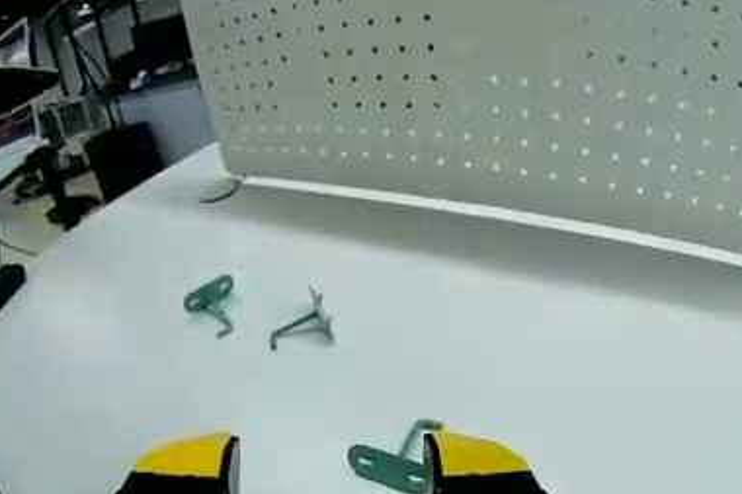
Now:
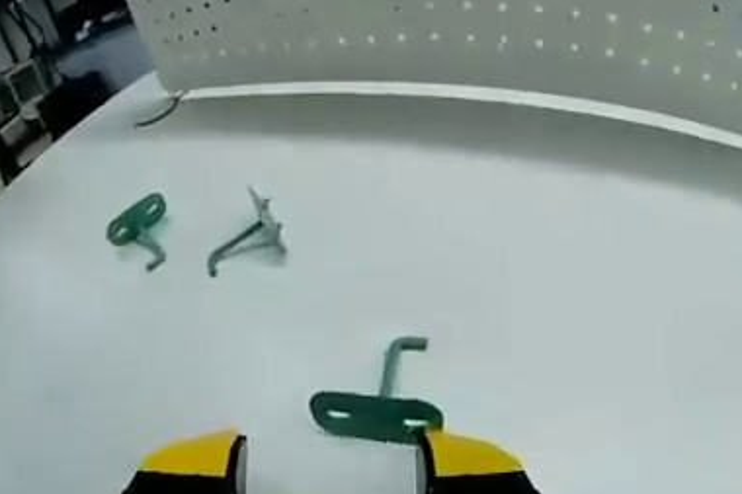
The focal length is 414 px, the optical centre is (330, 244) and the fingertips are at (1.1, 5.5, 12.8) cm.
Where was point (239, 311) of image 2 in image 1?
[291, 382]
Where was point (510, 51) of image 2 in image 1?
[540, 182]
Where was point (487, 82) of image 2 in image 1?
[519, 208]
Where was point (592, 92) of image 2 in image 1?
[606, 219]
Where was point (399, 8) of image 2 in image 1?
[445, 137]
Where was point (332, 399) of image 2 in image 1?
[363, 451]
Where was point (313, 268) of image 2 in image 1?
[357, 354]
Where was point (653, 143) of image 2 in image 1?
[653, 265]
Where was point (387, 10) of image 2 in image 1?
[434, 138]
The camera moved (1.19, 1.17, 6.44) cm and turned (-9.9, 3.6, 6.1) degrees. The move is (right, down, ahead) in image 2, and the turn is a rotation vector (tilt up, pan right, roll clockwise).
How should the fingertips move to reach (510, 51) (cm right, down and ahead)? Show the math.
In image 1: (540, 182)
Lens distortion: too large to triangulate
Depth ~ 24.9 cm
Right of the camera ~ 12.7 cm
Down from the camera ~ -13.6 cm
From the fingertips = (right, down, depth) - fingertips = (12.7, -13.6, 24.9) - (1.1, 5.5, 12.8) = (11.6, -19.1, 12.1) cm
Would closing now pinch that exact spot? no
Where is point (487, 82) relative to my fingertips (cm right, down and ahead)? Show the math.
In image 1: (519, 208)
Lens distortion: too large to triangulate
Depth ~ 27.5 cm
Right of the camera ~ 11.6 cm
Down from the camera ~ -12.0 cm
From the fingertips = (right, down, depth) - fingertips = (11.6, -12.0, 27.5) - (1.1, 5.5, 12.8) = (10.5, -17.5, 14.7) cm
Would closing now pinch that exact spot? no
